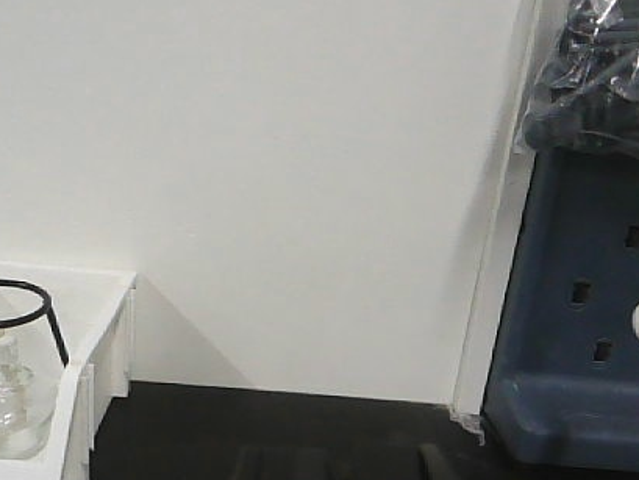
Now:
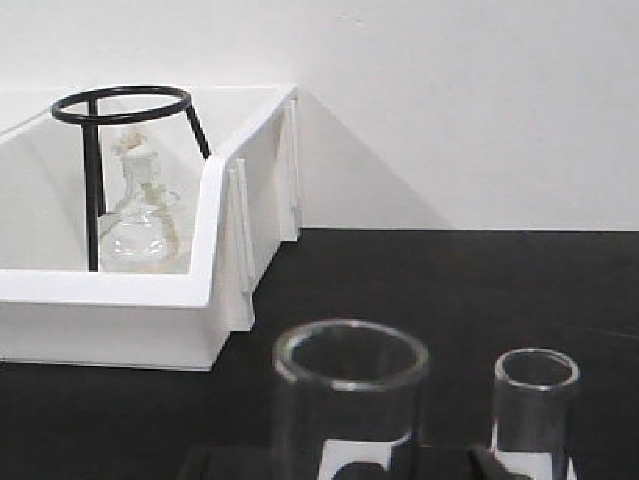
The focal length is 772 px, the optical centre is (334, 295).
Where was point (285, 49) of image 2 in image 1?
[128, 246]
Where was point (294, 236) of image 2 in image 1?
[125, 393]
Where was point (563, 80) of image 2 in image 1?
[341, 291]
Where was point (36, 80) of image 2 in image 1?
out of view
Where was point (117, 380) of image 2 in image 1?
out of view
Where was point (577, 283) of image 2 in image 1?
[340, 449]
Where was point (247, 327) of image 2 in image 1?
out of view
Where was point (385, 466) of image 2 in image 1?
out of view
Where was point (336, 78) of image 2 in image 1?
[169, 271]
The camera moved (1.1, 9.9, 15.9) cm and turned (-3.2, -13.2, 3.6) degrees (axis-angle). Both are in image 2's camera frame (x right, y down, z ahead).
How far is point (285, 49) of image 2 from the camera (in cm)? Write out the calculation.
In image 1: (128, 246)
Lens distortion: small
With the camera's turn undone = (128, 246) rotated by (3.2, 13.2, -3.6) degrees = (306, 212)
Disparity in y = 212 - 49 = 163 px
Pixels from centre = 212 - 295 = -83 px
Depth = (focal length * move down - pixels from centre * move ahead) / disparity = (772 * 9.9 - (-83) * 15.9) / 163 = (7642.8 - (-1319.7)) / 163 = 8962.5 / 163 = 55.0 cm
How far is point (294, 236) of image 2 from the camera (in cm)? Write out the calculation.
In image 1: (125, 393)
Lens distortion: small
With the camera's turn undone = (125, 393) rotated by (3.2, 13.2, -3.6) degrees = (313, 354)
Disparity in y = 354 - 236 = 118 px
Pixels from centre = 354 - 295 = 59 px
Depth = (focal length * move down - pixels from centre * move ahead) / disparity = (772 * 9.9 - 59 * 15.9) / 118 = (7642.8 - 938.1) / 118 = 6704.7 / 118 = 56.8 cm
